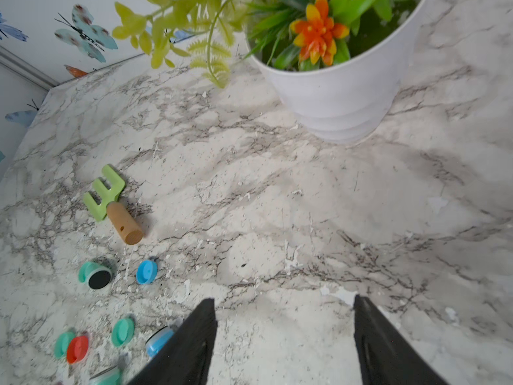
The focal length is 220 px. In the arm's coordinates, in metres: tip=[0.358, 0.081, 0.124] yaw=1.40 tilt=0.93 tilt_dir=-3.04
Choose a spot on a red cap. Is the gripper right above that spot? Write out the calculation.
Red cap: pixel (78, 346)
Where the gripper would land: (326, 302)
Offset right in the image ~ -0.318 m
Offset up in the image ~ -0.053 m
Image right, in the arm's axes = (cos(yaw), sin(yaw)) = (cos(1.40), sin(1.40)) = (0.170, 0.985)
Image up, in the arm's axes = (-sin(yaw), cos(yaw)) = (-0.985, 0.170)
Move = offset right * image right + offset up * image up = -0.318 * (0.170, 0.985) + (-0.053) * (-0.985, 0.170) = (-0.002, -0.322) m
Target = tip + move = (0.358, 0.081) + (-0.002, -0.322) = (0.356, -0.241) m
Distance to move = sqrt((-0.002)**2 + (-0.322)**2) = 0.322 m
Lined up (within 0.02 m)? 0.322 >= 0.02, so no
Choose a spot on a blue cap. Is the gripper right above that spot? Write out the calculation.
Blue cap: pixel (146, 272)
Where the gripper would land: (326, 302)
Offset right in the image ~ -0.218 m
Offset up in the image ~ 0.027 m
Image right, in the arm's axes = (cos(yaw), sin(yaw)) = (cos(1.40), sin(1.40)) = (0.170, 0.985)
Image up, in the arm's axes = (-sin(yaw), cos(yaw)) = (-0.985, 0.170)
Move = offset right * image right + offset up * image up = -0.218 * (0.170, 0.985) + 0.027 * (-0.985, 0.170) = (-0.064, -0.210) m
Target = tip + move = (0.358, 0.081) + (-0.064, -0.210) = (0.294, -0.129) m
Distance to move = sqrt((-0.064)**2 + (-0.210)**2) = 0.220 m
Lined up (within 0.02 m)? 0.220 >= 0.02, so no
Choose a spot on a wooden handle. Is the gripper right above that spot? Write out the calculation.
Wooden handle: pixel (131, 233)
Where the gripper would land: (326, 302)
Offset right in the image ~ -0.234 m
Offset up in the image ~ 0.068 m
Image right, in the arm's axes = (cos(yaw), sin(yaw)) = (cos(1.40), sin(1.40)) = (0.170, 0.985)
Image up, in the arm's axes = (-sin(yaw), cos(yaw)) = (-0.985, 0.170)
Move = offset right * image right + offset up * image up = -0.234 * (0.170, 0.985) + 0.068 * (-0.985, 0.170) = (-0.107, -0.219) m
Target = tip + move = (0.358, 0.081) + (-0.107, -0.219) = (0.251, -0.138) m
Distance to move = sqrt((-0.107)**2 + (-0.219)**2) = 0.244 m
Lined up (within 0.02 m)? 0.244 >= 0.02, so no
